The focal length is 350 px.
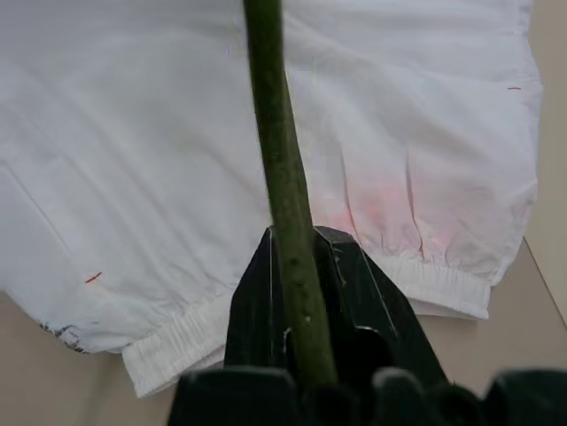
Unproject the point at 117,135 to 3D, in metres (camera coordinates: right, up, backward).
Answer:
(-0.109, 0.052, -0.234)

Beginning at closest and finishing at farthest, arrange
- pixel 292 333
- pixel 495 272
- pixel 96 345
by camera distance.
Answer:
pixel 292 333
pixel 96 345
pixel 495 272

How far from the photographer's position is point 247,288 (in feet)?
0.221

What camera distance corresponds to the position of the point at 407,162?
267mm

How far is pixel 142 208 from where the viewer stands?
22.0 cm

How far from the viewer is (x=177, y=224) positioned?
219 mm

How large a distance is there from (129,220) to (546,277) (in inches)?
12.83

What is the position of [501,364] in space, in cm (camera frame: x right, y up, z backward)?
(16.5, -11.3, -25.7)

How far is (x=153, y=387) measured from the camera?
176 mm

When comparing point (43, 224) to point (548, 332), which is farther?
point (548, 332)

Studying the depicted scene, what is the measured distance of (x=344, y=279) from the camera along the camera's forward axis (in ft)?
0.216

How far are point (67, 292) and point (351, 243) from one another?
0.172 metres

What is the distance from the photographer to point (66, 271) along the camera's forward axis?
0.625ft

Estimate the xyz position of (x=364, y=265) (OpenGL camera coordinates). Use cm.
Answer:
(1.7, -1.1, -7.0)

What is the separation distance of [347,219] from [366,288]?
183mm

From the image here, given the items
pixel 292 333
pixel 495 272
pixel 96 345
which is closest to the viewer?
pixel 292 333

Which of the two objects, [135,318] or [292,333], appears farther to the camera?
[135,318]

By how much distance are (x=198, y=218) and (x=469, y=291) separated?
194mm

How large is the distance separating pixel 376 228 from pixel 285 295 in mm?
196

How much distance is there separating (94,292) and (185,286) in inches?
1.91

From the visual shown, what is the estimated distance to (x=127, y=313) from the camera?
0.189 m

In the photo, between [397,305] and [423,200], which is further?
[423,200]

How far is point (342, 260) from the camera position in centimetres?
6.9
